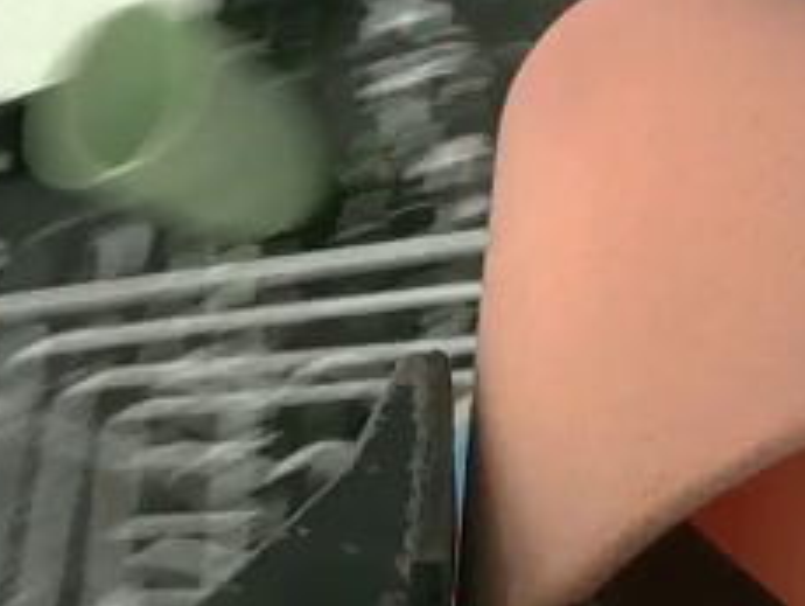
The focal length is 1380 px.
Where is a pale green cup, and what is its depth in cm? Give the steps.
Position in the image: (232, 127)
Endpoints: (58, 77), (326, 169)
Span in pixels = √((326 − 58)² + (169 − 77)²) = 283 px
True span ≈ 11.8 cm
Depth = focal length × true span ÷ span in pixels = 1380 × 11.8 ÷ 283 = 57.5 cm
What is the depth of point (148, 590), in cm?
57.7
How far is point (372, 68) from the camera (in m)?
0.62
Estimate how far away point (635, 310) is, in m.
0.10
